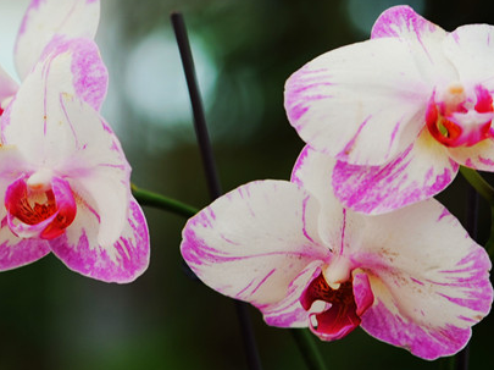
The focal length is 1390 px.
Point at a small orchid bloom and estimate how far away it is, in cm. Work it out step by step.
Location: (343, 263)
Edge pixels: (188, 222), (490, 301)
Size in the image = √((490 − 188)² + (301 − 222)²) = 312 px
Physical size ≈ 8.6 cm
Depth = focal length × physical size / size in the image = 1390 × 8.6 / 312 = 38.3 cm
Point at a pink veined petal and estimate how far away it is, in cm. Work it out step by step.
Location: (420, 277)
Edge pixels: (386, 213), (459, 349)
Size in the image = √((459 − 386)² + (349 − 213)²) = 154 px
Physical size ≈ 4.2 cm
Depth = focal length × physical size / size in the image = 1390 × 4.2 / 154 = 37.9 cm
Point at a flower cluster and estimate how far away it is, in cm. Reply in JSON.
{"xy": [487, 127], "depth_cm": 36.8}
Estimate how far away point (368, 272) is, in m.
0.39
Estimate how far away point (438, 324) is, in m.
0.38
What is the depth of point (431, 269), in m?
0.38
